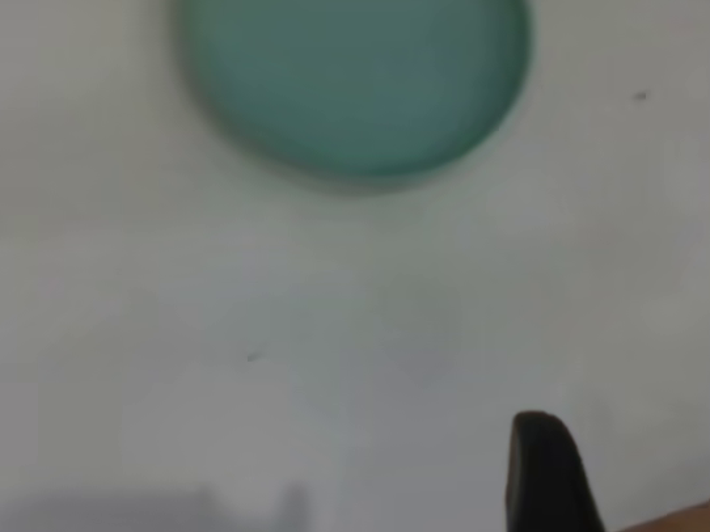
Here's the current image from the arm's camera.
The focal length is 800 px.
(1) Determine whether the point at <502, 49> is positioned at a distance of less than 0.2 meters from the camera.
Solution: no
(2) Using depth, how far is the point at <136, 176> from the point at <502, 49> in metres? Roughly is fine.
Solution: 0.22 meters
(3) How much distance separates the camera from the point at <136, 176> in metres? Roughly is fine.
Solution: 0.41 meters
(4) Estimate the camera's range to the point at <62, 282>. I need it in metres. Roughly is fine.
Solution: 0.39 meters
